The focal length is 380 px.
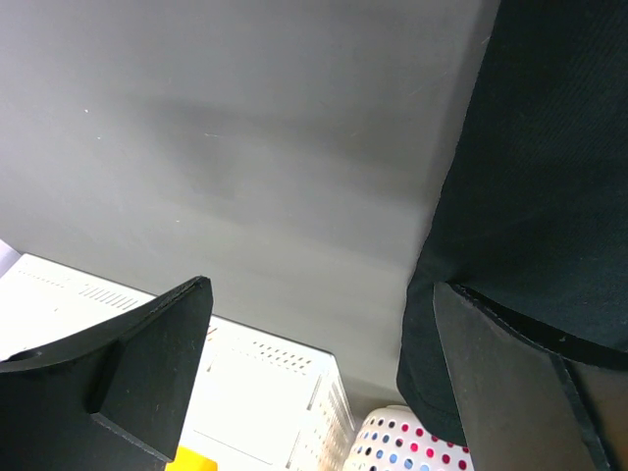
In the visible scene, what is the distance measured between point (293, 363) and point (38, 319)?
23.2 cm

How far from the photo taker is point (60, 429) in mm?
66

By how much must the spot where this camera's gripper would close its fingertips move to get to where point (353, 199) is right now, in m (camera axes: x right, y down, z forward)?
(0.011, -0.032, -0.016)

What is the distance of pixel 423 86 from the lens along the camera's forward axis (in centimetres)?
9.1

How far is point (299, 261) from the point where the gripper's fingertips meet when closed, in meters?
0.036

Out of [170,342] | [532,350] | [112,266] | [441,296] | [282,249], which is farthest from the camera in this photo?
[112,266]

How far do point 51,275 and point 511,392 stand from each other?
40.0 centimetres

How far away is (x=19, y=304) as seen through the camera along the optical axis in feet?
1.120

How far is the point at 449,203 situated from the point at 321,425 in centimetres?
24.2

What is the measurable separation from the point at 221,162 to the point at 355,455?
262 millimetres

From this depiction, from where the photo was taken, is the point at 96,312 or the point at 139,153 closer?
the point at 139,153

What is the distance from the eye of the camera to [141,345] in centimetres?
9.3

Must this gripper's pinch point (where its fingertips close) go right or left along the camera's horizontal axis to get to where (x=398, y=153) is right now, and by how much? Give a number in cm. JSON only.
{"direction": "right", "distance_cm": 2.2}

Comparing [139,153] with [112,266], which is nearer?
[139,153]

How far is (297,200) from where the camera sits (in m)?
0.145

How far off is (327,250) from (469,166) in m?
0.080

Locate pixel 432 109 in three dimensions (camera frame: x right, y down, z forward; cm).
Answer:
(2.8, -3.1, 9.5)

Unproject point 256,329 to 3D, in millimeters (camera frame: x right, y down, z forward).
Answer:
(-48, 72, 295)

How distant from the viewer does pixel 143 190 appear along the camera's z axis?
184mm

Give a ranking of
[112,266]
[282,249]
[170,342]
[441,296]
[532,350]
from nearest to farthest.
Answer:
1. [532,350]
2. [170,342]
3. [441,296]
4. [282,249]
5. [112,266]

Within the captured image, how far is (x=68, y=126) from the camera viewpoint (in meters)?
0.162

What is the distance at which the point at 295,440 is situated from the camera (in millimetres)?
243

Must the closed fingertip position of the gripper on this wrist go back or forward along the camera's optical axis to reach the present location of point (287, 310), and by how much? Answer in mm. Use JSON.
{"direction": "forward", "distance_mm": 91}

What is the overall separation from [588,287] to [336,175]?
8.4 cm

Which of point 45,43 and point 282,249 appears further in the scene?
point 282,249

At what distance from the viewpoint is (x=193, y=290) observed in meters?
0.131

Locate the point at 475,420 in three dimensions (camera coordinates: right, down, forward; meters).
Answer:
(0.045, 0.053, 0.108)
